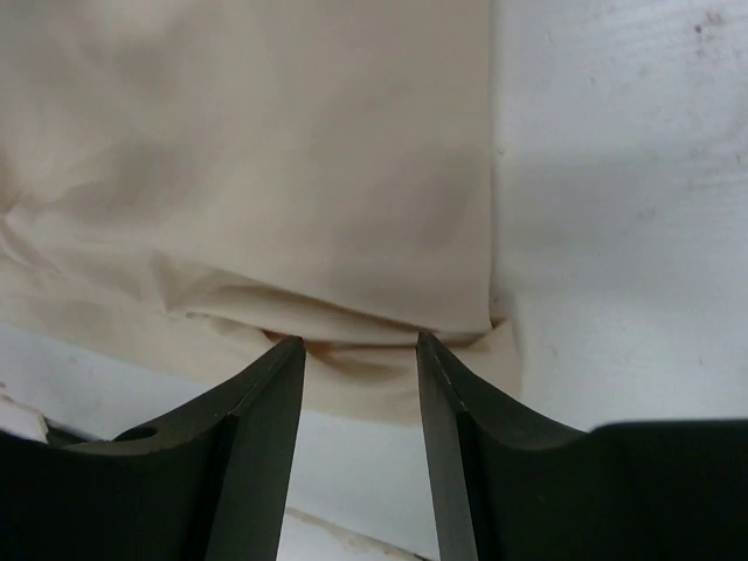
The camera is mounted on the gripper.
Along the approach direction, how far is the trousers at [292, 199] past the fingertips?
Approx. 3.4 inches.
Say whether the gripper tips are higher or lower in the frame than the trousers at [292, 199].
The gripper tips are lower in the frame.
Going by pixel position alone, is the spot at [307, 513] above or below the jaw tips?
In the photo, the spot at [307, 513] is below the jaw tips.
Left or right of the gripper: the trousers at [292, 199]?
Left, I think.
